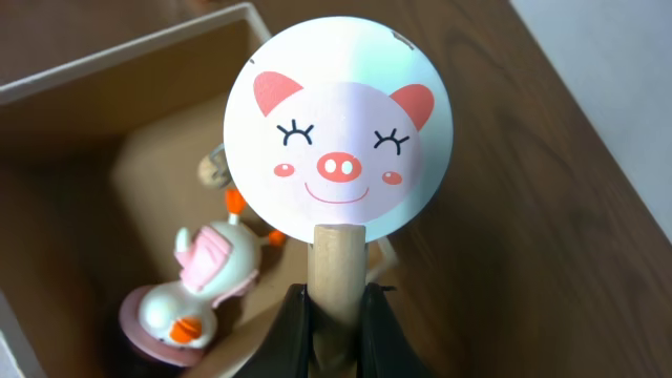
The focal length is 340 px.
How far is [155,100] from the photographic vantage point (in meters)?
0.255

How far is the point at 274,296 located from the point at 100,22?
27.7 centimetres

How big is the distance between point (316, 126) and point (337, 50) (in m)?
0.016

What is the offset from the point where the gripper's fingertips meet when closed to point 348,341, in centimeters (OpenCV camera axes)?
(0.4, 0.3, -1.2)

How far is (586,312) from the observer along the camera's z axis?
346 millimetres

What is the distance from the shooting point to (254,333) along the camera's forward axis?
0.244m

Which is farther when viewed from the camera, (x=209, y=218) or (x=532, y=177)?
(x=532, y=177)

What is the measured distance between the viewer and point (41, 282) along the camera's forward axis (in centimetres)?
19.7

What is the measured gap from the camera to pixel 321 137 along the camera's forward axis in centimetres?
7.5

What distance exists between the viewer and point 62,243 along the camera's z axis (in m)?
0.247

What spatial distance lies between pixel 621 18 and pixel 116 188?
18.93 inches

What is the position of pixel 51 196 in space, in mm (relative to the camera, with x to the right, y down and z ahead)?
(-214, 7, 256)

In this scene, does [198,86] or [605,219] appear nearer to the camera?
[198,86]

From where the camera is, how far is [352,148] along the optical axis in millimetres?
76

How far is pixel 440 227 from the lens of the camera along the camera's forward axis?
0.326 m

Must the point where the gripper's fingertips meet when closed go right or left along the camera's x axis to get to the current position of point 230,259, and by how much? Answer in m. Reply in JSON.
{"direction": "left", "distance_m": 0.069}

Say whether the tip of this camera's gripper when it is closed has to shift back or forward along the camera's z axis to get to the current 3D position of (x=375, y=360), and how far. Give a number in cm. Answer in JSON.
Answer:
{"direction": "back", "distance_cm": 3.8}

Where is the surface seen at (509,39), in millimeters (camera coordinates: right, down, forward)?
(205, -172, 392)

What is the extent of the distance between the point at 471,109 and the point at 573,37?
0.140 meters

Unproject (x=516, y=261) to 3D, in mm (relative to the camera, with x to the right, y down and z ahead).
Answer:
(183, 74, 338)

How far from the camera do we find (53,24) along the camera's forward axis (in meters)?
0.281

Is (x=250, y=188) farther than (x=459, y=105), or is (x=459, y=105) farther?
(x=459, y=105)

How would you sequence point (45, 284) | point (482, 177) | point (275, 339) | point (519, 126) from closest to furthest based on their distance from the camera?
point (275, 339), point (45, 284), point (482, 177), point (519, 126)

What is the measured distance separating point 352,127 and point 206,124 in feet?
0.818

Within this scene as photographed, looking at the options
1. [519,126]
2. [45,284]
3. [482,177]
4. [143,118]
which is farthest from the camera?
[519,126]

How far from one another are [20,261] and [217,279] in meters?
0.107

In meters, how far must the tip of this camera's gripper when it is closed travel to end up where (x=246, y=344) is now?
0.160
